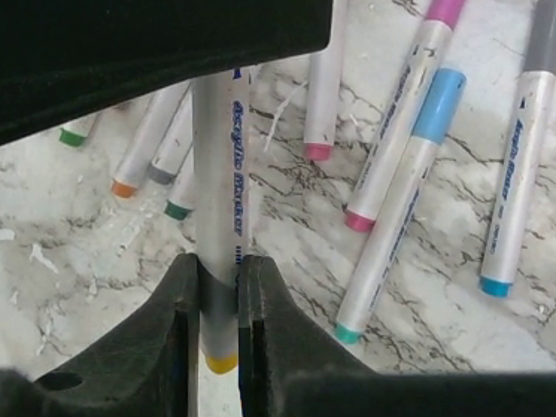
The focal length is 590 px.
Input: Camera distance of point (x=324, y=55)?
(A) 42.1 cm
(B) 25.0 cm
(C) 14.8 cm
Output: B
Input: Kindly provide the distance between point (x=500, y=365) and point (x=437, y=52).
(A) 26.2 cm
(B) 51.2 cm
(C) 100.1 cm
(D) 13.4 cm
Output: D
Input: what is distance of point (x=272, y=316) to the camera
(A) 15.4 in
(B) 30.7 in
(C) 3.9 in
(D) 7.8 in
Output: C
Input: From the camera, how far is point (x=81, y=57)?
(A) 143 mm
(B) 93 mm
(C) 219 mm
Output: B
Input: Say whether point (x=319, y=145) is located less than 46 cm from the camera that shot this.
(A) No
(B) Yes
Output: B
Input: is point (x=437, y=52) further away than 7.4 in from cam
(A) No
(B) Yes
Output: B
